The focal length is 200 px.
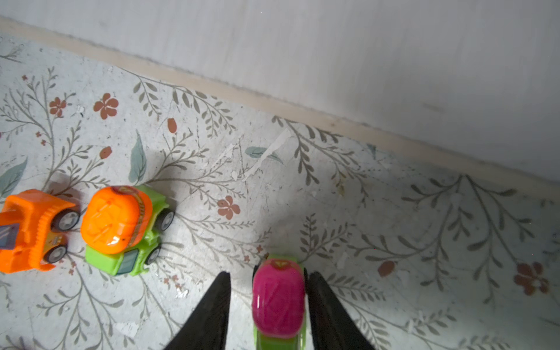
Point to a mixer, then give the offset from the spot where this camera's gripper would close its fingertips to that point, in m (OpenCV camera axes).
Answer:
(278,300), offset (0.005, 0.005, -0.005)

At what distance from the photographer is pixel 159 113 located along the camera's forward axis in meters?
0.130

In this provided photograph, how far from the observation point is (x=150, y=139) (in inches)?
5.11

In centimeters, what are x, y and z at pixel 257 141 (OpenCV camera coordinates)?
(-0.8, -1.7, 12.5)

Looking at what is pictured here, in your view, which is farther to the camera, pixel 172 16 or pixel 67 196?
pixel 67 196

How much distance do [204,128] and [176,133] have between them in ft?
0.062

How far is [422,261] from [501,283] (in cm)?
4.4

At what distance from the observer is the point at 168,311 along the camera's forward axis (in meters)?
0.127

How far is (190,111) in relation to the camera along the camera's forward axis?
128 mm

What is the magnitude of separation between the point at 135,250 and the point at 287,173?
0.313 feet

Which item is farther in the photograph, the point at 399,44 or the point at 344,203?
the point at 344,203

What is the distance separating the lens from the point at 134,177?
13.0 cm

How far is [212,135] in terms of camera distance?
0.416 feet

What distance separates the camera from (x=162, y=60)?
0.205 feet

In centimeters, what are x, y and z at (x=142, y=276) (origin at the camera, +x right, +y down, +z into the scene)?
(-8.4, 6.6, 12.9)

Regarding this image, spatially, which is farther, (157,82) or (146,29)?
(157,82)

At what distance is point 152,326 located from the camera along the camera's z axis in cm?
12.8

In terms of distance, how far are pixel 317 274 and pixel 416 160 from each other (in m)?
0.088
